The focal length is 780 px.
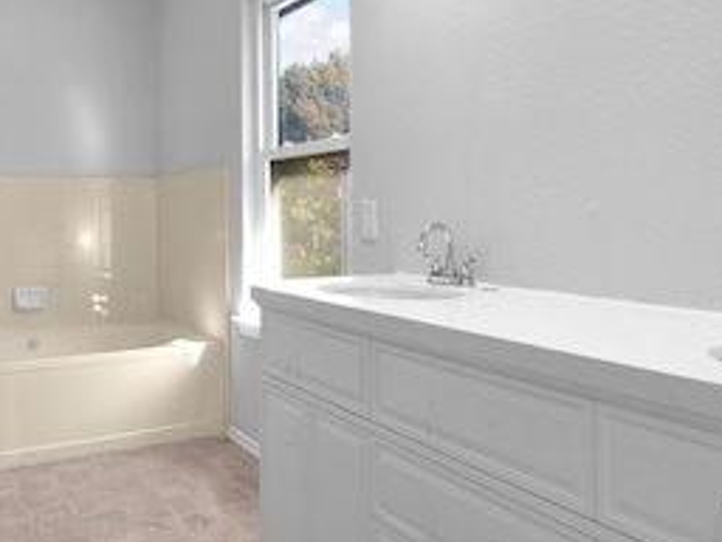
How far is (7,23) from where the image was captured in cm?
422

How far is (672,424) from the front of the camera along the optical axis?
3.54ft

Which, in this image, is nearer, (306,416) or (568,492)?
(568,492)

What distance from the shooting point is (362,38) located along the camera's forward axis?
2.64 meters

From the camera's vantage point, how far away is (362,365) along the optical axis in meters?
1.74

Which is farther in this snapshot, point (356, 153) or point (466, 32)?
point (356, 153)

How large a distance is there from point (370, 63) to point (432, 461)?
1.52 meters

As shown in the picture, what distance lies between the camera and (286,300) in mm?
2014

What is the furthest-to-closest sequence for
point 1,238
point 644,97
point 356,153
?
point 1,238
point 356,153
point 644,97

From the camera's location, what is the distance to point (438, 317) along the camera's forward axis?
5.22ft

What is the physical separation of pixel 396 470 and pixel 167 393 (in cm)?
236

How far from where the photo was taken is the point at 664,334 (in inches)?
54.8

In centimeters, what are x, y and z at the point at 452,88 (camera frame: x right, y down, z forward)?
(26, -54, 226)

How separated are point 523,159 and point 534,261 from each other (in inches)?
10.4

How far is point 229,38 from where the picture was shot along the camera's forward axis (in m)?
3.66

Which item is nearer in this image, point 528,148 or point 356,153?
point 528,148

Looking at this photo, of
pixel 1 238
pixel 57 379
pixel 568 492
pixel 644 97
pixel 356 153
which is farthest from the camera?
pixel 1 238

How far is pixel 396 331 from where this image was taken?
1.58 m

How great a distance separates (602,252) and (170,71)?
3251 millimetres

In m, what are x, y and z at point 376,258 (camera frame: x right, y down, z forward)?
(0.05, -0.05, 2.66)

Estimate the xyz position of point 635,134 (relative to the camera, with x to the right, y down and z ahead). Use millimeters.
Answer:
(604, -309, 1750)

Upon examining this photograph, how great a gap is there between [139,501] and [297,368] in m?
1.40

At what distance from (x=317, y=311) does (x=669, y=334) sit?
31.1 inches
